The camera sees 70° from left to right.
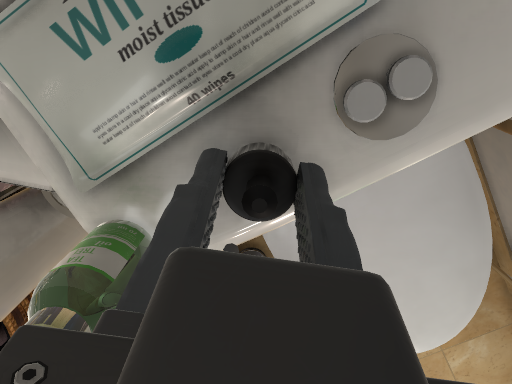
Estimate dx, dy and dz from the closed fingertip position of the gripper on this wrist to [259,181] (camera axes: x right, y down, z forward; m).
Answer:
(-0.001, 0.005, -0.022)

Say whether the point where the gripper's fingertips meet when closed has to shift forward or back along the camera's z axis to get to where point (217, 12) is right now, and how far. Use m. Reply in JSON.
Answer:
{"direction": "back", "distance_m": 0.021}

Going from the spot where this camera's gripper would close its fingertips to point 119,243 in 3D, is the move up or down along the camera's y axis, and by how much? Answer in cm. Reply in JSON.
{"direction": "down", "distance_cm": 3.5}

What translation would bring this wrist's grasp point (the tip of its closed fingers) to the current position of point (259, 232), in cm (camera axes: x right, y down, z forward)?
(0.0, 3.3, 4.6)

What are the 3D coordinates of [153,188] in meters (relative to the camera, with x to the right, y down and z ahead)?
(-0.057, -0.002, 0.202)

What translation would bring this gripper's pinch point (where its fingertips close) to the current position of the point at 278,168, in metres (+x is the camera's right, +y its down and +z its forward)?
(0.007, -0.001, -0.014)

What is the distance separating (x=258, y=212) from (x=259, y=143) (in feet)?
0.13

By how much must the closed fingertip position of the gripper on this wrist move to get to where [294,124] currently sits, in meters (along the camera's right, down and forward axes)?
(0.018, -0.026, 0.022)

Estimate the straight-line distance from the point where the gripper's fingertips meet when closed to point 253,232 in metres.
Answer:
0.06

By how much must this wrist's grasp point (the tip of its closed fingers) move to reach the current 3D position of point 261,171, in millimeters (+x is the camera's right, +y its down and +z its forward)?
(0, 0, -13)

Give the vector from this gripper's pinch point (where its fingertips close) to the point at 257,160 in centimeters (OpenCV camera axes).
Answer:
(-0.2, -0.4, -1.5)

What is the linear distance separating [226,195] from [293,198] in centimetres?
2.9

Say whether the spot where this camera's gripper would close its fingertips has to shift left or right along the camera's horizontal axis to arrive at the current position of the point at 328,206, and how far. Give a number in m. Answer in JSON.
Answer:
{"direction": "right", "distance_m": 0.023}

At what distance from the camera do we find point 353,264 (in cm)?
10.4

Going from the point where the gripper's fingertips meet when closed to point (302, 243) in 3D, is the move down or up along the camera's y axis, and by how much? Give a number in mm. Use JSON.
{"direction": "down", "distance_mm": 27}

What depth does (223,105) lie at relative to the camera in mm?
187

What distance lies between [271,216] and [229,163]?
30 millimetres

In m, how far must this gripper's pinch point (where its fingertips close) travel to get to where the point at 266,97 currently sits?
0.04

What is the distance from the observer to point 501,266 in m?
1.06

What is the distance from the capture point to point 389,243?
593mm
